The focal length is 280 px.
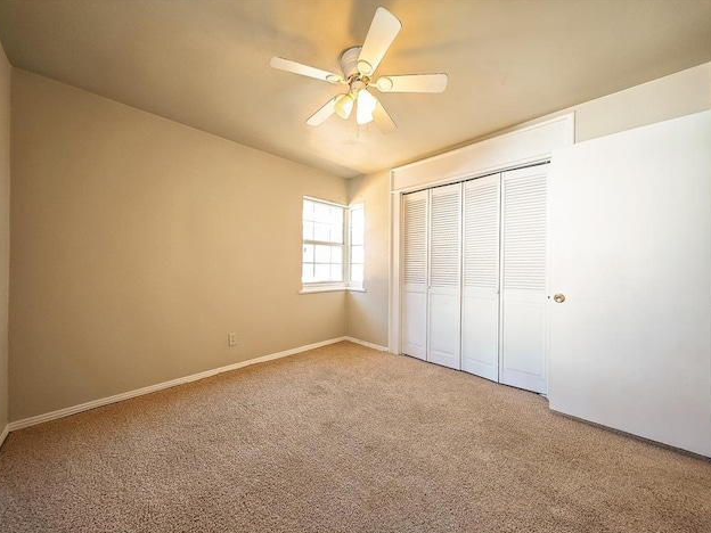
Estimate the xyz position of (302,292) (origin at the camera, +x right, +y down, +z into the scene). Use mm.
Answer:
(-703, 342, 3664)

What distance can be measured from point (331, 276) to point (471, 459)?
114 inches

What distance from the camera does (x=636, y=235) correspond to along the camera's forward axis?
1873 mm

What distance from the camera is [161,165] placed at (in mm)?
2508

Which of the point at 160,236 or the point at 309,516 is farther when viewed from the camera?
the point at 160,236

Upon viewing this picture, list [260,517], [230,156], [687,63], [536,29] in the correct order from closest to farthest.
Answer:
1. [260,517]
2. [536,29]
3. [687,63]
4. [230,156]

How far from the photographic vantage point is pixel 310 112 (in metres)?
2.37

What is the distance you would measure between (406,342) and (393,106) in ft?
8.70

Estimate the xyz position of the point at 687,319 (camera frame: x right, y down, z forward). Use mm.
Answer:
(2044, 328, 1727)

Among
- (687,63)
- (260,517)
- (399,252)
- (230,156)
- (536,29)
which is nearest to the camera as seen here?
(260,517)

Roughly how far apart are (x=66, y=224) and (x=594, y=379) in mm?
4040

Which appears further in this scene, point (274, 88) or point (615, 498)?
point (274, 88)

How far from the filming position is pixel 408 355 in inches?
140

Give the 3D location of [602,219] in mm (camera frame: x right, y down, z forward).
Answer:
(1757, -336, 1997)

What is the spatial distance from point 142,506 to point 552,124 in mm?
3753

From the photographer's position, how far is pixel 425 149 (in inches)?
125

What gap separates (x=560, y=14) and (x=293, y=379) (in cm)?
325

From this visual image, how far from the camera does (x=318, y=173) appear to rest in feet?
12.6

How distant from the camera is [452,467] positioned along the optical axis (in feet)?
5.13

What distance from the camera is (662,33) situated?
160 centimetres

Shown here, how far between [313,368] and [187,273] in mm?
1625

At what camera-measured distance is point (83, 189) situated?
2.12 meters

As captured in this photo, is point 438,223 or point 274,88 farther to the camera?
point 438,223
